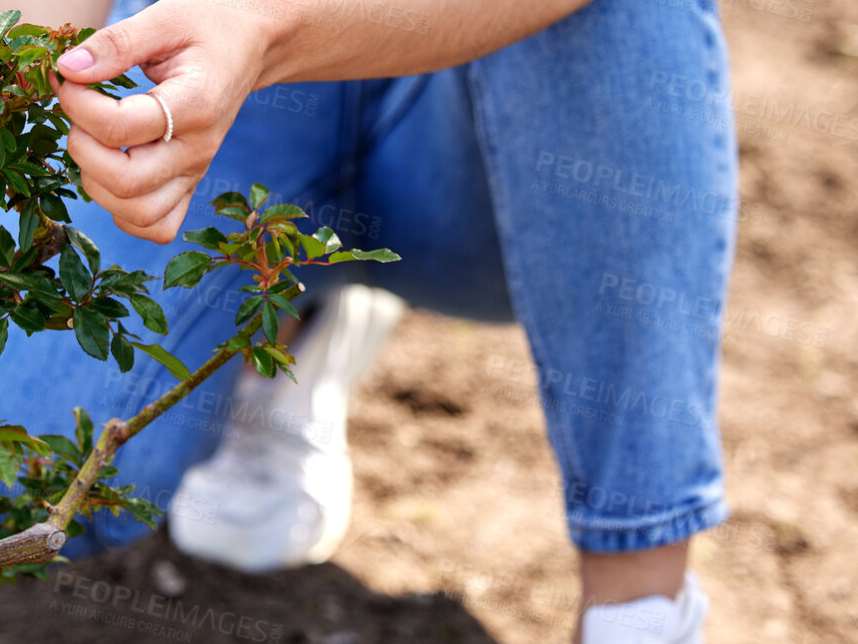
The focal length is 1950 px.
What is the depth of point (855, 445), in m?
1.146
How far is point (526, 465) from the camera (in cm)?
115.2
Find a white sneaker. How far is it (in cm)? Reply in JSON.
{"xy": [287, 447], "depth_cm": 109.9}
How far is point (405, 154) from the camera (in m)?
1.010
